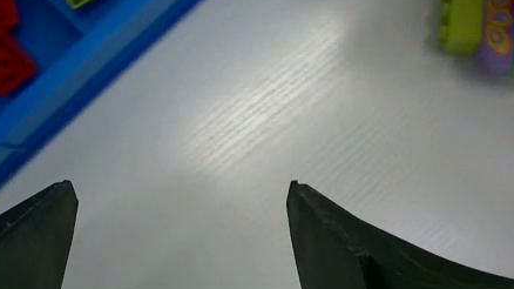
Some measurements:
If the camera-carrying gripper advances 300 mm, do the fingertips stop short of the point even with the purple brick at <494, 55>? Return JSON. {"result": false}
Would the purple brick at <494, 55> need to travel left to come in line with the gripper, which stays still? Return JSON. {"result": true}
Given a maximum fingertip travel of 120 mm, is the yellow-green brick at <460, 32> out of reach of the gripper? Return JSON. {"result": true}
